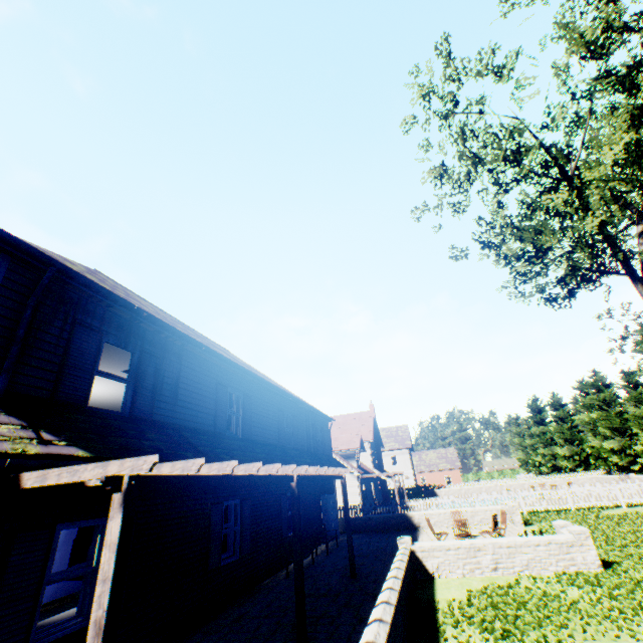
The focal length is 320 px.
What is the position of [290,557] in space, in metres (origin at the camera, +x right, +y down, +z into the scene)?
(-1.11, 8.56, 11.69)

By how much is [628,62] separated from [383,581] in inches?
864

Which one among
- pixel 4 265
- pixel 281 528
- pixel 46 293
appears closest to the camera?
pixel 4 265

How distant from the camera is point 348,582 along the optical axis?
9961mm

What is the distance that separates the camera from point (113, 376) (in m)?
7.05

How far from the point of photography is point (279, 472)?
22.4 ft

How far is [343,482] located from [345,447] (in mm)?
20081

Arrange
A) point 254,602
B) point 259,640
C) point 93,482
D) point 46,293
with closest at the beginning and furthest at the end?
point 93,482
point 46,293
point 259,640
point 254,602

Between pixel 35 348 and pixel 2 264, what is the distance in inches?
58.6

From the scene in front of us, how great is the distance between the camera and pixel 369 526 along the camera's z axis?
1938 centimetres

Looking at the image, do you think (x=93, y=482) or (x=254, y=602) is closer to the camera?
(x=93, y=482)

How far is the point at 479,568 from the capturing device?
9562 mm

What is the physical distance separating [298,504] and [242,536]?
458cm

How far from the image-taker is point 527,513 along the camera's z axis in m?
20.0

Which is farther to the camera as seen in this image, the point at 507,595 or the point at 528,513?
the point at 528,513

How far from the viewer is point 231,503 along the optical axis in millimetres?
10117

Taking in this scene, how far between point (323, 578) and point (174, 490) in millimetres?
6291

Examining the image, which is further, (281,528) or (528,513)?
(528,513)

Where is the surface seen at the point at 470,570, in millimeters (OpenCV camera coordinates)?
(4459, 7432, 9609)

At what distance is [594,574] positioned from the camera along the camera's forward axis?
841 cm

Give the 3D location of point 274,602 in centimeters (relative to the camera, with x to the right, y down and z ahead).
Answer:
(-128, 772, 884)

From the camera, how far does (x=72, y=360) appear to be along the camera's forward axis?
6.22 meters

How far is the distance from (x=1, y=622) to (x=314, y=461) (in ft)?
40.8
